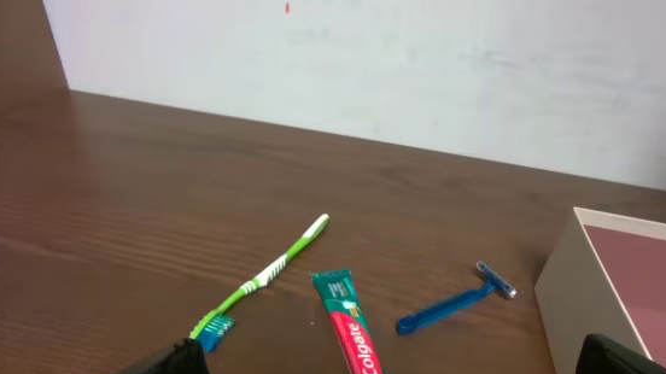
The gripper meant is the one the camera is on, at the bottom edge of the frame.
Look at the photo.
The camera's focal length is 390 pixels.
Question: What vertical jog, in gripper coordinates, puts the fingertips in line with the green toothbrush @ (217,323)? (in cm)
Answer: Down: 11.8 cm

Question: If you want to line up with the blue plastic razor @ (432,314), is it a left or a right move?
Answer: Right

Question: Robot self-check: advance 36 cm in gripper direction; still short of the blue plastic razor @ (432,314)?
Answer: No

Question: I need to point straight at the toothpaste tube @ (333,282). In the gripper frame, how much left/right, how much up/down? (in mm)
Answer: Left: 41 mm, down: 118 mm

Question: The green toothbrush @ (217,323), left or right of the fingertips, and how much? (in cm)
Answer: Left: 11.8 cm

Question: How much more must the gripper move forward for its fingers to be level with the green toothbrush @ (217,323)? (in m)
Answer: 0.146 m

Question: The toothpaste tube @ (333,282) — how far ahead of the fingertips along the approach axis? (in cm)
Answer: 19.7 cm

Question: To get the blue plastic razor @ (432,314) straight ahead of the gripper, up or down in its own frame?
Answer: Down

